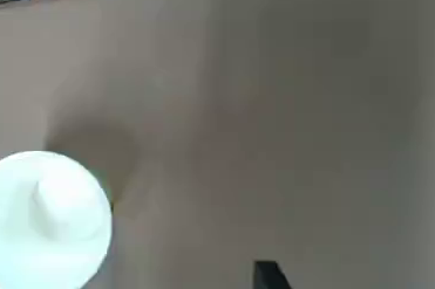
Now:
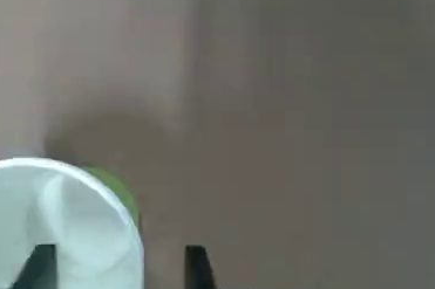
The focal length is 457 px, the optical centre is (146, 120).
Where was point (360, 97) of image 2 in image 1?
[280, 120]
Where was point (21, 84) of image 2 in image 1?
[32, 104]
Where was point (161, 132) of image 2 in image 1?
[135, 142]
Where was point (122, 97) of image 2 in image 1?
[107, 116]
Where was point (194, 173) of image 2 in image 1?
[158, 173]
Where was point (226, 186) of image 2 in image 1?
[182, 183]
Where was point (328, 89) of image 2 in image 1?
[257, 113]
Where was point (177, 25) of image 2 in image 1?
[149, 63]
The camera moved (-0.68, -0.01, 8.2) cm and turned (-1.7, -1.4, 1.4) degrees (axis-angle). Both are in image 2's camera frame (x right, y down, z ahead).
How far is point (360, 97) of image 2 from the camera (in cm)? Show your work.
Same point in image 1: (280, 120)
Lens distortion: small
Corrected for the turn = (280, 120) rotated by (1.7, 1.4, -1.4) degrees = (292, 103)
Disparity in x = 292 - 360 = -68 px
Pixels from centre = 292 - 146 = 146 px
Depth = (focal length * move right - pixels from centre * move ahead) / disparity = (457 * (-0.68) - 146 * 8.2) / (-68) = (-310.76 - 1197.2) / (-68) = -1507.96 / (-68) = 22.2 cm
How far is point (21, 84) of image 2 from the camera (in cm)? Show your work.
Same point in image 1: (32, 104)
Lens distortion: small
Corrected for the turn = (32, 104) rotated by (1.7, 1.4, -1.4) degrees = (43, 93)
Disparity in x = 43 - 21 = 22 px
Pixels from centre = 43 - 146 = -103 px
Depth = (focal length * move right - pixels from centre * move ahead) / disparity = (457 * (-0.68) - (-103) * 8.2) / 22 = (-310.76 - (-844.6)) / 22 = 533.84 / 22 = 24.3 cm
